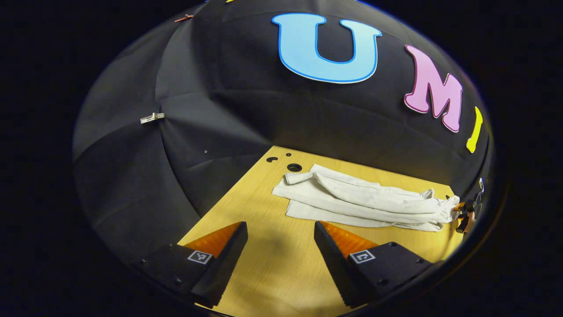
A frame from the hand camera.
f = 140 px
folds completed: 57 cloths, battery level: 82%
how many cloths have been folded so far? 57 cloths have been folded so far.
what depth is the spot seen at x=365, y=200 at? About 34.9cm
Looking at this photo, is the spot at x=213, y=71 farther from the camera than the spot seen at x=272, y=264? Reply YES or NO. YES
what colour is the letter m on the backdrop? pink
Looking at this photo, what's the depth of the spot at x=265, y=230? About 26.7cm
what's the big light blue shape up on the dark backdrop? a letter u
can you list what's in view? white cloth, wooden table, black curtain, colourful letters, gripper fingers, metal clip
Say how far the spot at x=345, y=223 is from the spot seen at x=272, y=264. About 19.8cm
